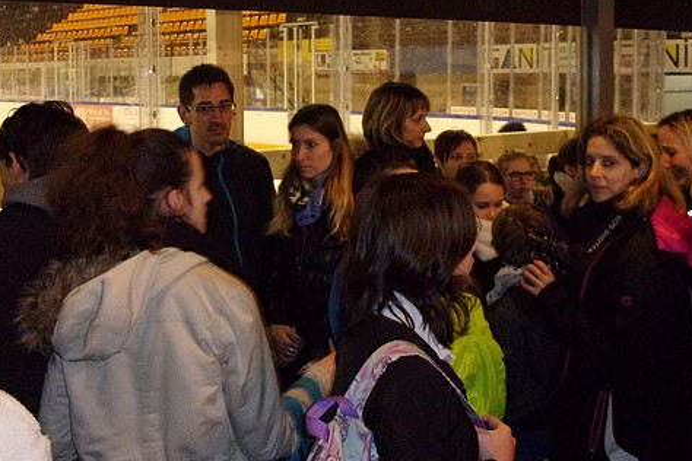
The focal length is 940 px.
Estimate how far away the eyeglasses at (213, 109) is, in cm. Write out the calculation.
Edge pixels: (194, 109), (236, 107)
Actual size ~ 12.5 cm
Apparent size = sqrt((236 - 194)**2 + (109 - 107)**2) = 42 px
Distance = focal length * actual size / apparent size = 940 * 12.5 / 42 = 279.8 cm
